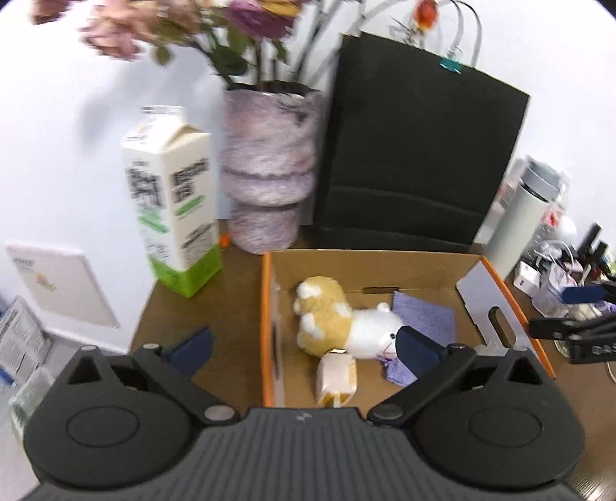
From the viewpoint of this photo, the yellow-and-white plush sheep near 339,324 is 11.2 inches away.
From the viewpoint of this photo, the black paper bag near 416,154 is 13.0 inches away.
From the viewpoint of this photo, the milk carton near 173,216 is 10.7 inches away.
From the viewpoint of this photo, the flat purple cloth near 424,320 is 14.0 inches away.
From the viewpoint of this photo, the cream plug charger near 337,376 is 10.0 inches away.
From the viewpoint of this photo, the orange-rimmed cardboard box near 266,320 is 10.2 inches away.
